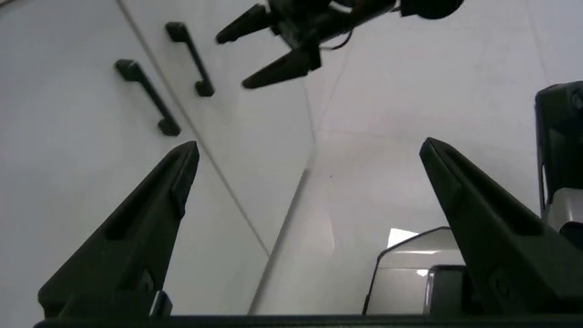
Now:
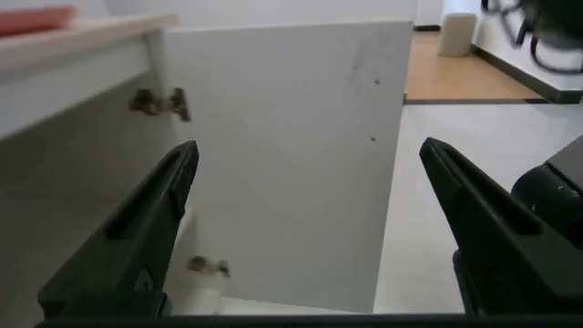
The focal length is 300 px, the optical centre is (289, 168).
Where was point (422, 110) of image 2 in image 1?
out of view
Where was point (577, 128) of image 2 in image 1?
out of view
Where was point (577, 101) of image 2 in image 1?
out of view
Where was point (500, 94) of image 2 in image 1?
out of view
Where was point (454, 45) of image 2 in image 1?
out of view
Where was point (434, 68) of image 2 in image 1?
out of view
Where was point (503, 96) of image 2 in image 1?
out of view
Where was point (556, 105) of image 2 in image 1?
out of view
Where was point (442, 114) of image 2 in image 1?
out of view
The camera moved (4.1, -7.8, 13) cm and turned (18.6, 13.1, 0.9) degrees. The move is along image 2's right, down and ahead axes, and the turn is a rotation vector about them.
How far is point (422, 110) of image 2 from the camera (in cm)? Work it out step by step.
In image 1: out of view, so can't triangulate
Estimated depth ≈ 165.5 cm
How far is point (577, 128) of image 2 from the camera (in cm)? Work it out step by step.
In image 1: out of view, so can't triangulate
Estimated depth ≈ 153.6 cm
